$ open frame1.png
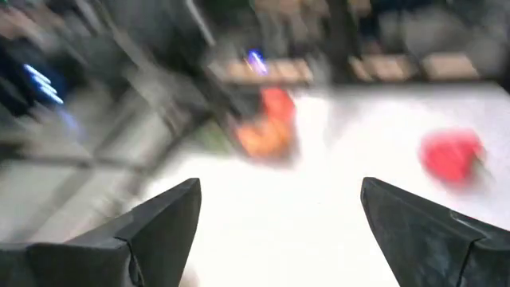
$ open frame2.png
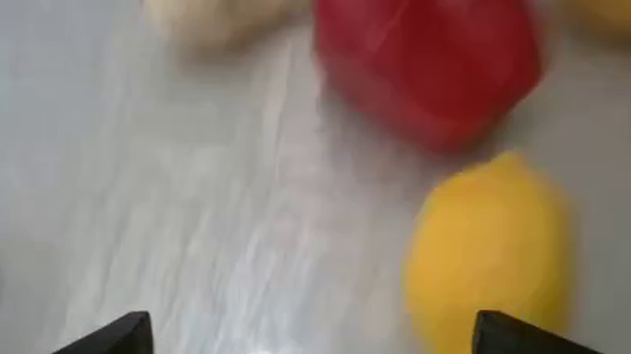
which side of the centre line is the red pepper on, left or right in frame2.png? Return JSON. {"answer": "right"}
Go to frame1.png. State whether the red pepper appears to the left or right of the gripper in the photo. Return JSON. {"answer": "right"}
